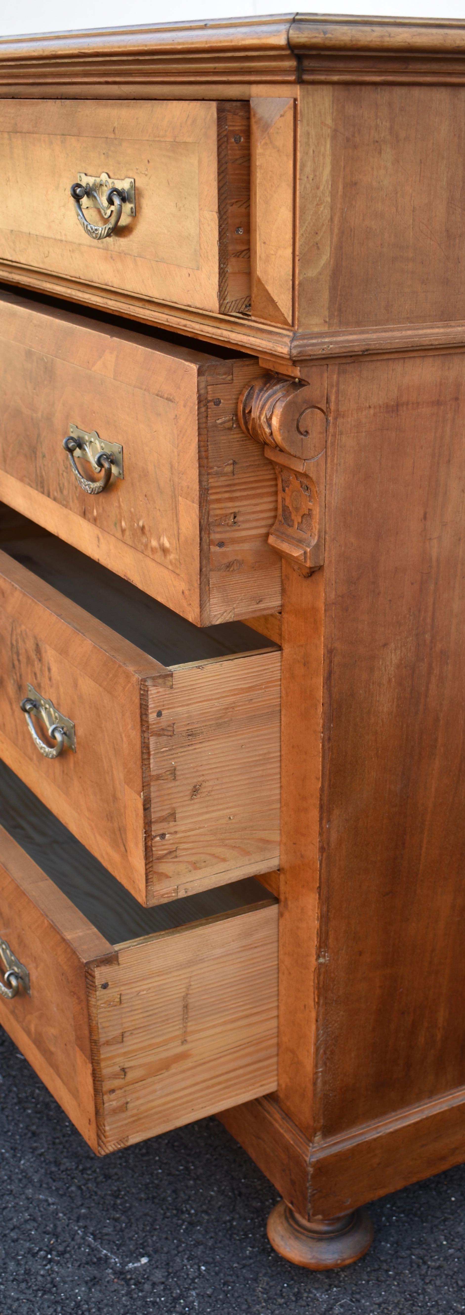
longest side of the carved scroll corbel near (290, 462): 0.16 m.
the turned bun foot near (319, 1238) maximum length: 0.10 m.
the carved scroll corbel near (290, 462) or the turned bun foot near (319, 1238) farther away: The turned bun foot.
